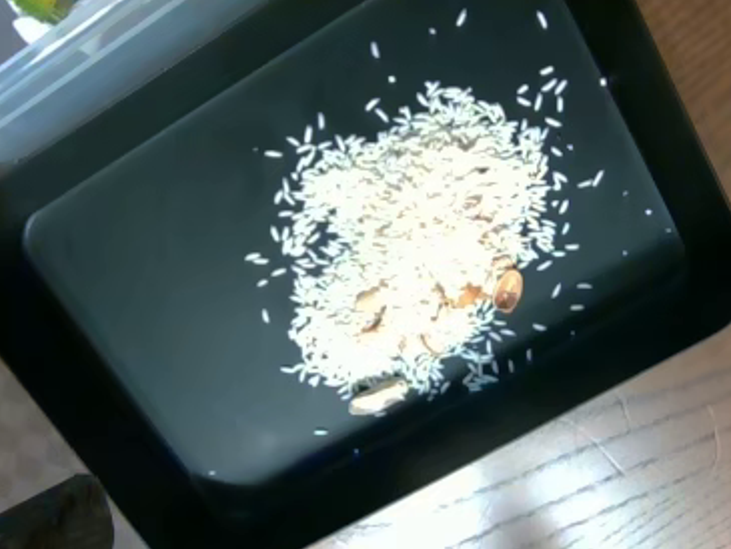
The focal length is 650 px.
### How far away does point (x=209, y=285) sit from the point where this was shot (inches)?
11.4 inches

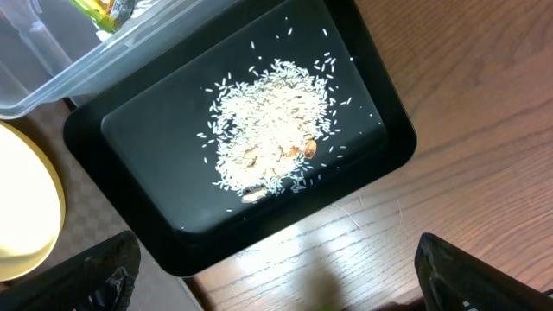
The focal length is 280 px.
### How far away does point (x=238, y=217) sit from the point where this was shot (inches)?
11.9 inches

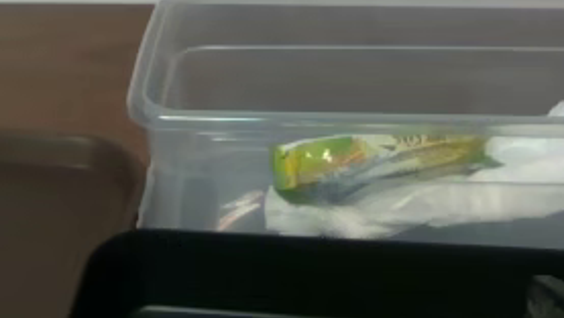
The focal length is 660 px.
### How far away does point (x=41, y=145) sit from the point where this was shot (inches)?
15.7 inches

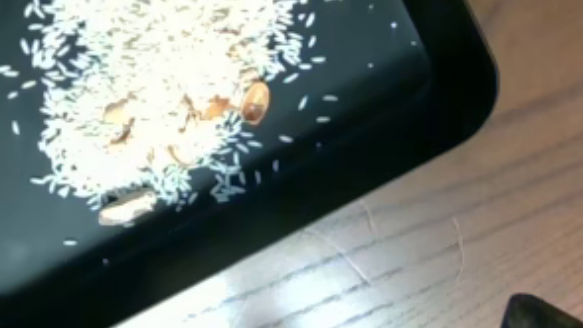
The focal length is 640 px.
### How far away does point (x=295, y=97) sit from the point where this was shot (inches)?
11.3 inches

